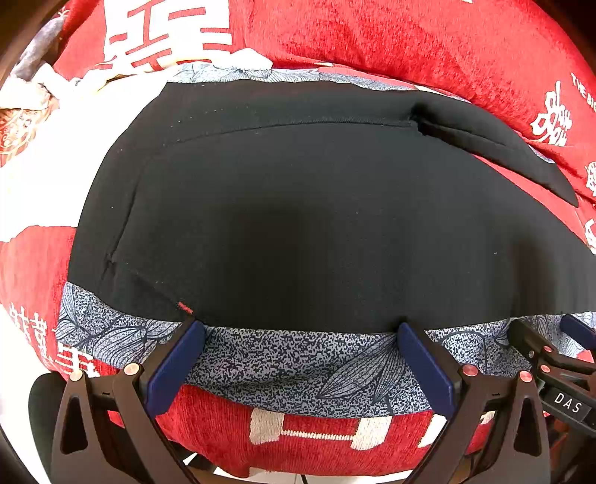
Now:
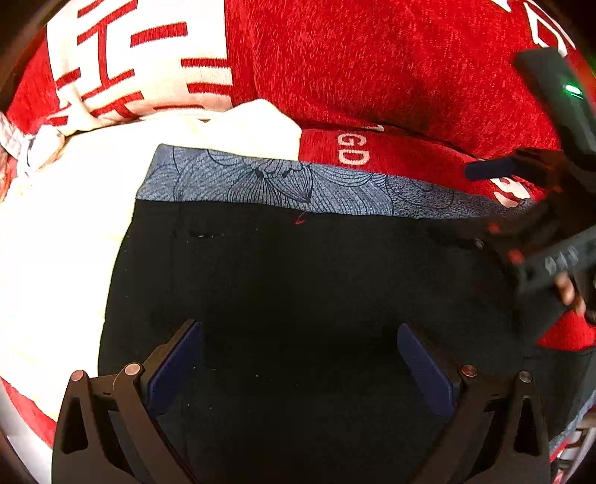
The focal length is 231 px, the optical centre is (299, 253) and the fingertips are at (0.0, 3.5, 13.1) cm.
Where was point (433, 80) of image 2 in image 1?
[356, 25]
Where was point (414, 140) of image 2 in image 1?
[357, 71]
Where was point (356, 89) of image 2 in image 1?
[307, 38]
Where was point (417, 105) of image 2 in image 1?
[349, 42]
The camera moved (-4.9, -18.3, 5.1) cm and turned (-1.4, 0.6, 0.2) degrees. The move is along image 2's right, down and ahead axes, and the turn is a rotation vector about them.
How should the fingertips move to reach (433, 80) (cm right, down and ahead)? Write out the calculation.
Match in image 1: (356, 25)
Lens distortion: too large to triangulate
Estimated depth ~ 15.2 cm
Right of the camera ~ 13.4 cm
Down from the camera ~ -17.4 cm
Offset = (right, down, depth) - fingertips = (13.4, -17.4, 15.2) - (0.0, 3.5, 13.1) = (13.4, -20.9, 2.1) cm
Would closing now pinch that exact spot? no
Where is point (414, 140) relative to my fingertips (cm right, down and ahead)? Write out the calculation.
Match in image 1: (357, 71)
Lens distortion: too large to triangulate
Estimated depth ~ 23.5 cm
Right of the camera ~ 14.1 cm
Down from the camera ~ -14.0 cm
Offset = (right, down, depth) - fingertips = (14.1, -14.0, 23.5) - (0.0, 3.5, 13.1) = (14.1, -17.5, 10.4) cm
Would closing now pinch that exact spot? no
